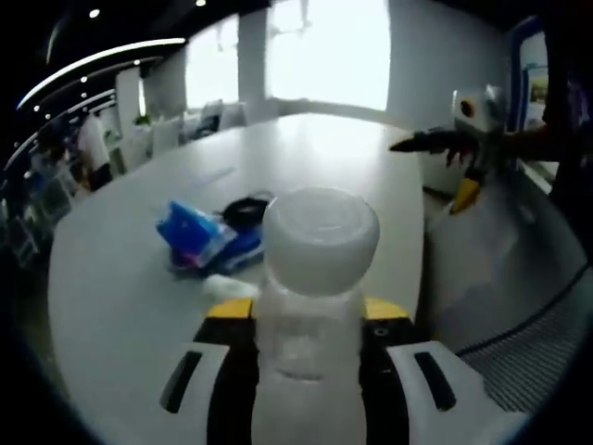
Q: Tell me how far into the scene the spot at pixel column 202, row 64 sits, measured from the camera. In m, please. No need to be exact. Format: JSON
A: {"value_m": 2.54}
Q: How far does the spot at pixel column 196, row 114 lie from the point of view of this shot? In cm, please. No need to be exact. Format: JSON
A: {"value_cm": 261}
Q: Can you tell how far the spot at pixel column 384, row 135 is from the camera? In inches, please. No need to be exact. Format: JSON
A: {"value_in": 45}
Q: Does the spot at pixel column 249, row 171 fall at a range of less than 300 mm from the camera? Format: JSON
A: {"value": false}
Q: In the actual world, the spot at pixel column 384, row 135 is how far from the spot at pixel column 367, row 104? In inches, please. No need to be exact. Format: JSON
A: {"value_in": 45}
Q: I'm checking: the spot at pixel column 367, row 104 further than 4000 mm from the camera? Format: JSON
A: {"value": false}
